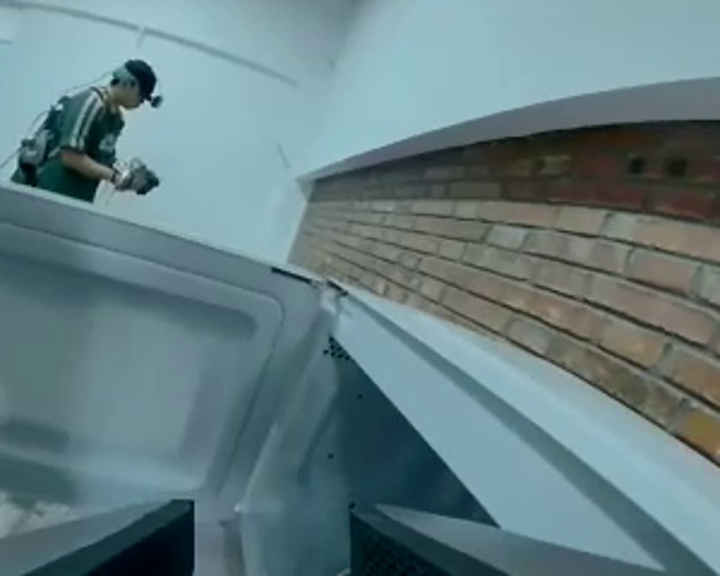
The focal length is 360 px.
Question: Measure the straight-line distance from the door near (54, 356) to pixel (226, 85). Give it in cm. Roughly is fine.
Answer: 279 centimetres

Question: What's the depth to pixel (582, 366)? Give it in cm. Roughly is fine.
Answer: 57 centimetres

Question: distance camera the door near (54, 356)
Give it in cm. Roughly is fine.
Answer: 18 centimetres

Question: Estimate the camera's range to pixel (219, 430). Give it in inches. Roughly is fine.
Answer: 10 inches

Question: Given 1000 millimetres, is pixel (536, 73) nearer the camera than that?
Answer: Yes

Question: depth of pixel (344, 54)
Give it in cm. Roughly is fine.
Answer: 238 centimetres

